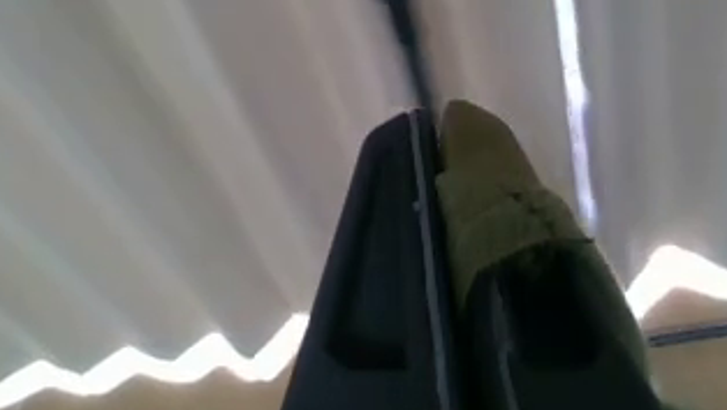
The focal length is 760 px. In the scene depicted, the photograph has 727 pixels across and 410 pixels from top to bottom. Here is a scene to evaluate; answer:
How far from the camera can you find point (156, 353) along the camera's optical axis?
1.498 m

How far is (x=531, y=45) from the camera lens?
3.090ft

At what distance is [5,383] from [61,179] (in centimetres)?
65.4

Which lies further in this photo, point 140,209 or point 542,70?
point 140,209

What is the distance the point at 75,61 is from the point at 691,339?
100.9 cm

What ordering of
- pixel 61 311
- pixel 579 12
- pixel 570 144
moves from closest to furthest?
1. pixel 579 12
2. pixel 570 144
3. pixel 61 311

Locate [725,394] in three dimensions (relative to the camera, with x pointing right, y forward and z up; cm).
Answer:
(55.3, 116.1, -28.9)

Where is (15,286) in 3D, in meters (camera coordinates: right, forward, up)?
(-0.593, 1.316, -0.137)

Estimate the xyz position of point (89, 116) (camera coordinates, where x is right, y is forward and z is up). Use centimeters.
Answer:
(-36.7, 102.6, 11.9)

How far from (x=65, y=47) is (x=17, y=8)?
0.235 feet

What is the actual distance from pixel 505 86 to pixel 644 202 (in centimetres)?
33.5

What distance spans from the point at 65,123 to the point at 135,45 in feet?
0.569

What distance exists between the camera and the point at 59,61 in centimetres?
95.7

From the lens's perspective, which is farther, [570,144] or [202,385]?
[202,385]

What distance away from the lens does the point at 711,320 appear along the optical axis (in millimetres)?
1233

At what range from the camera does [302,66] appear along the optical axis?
0.967m

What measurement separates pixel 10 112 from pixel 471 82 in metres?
0.615

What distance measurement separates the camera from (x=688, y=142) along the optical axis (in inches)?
42.22

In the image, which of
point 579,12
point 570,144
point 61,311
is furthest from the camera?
point 61,311

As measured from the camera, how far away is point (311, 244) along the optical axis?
1.237 m

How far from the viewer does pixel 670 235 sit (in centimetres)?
124.3

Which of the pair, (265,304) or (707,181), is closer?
(707,181)

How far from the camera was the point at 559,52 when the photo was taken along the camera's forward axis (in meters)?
0.947
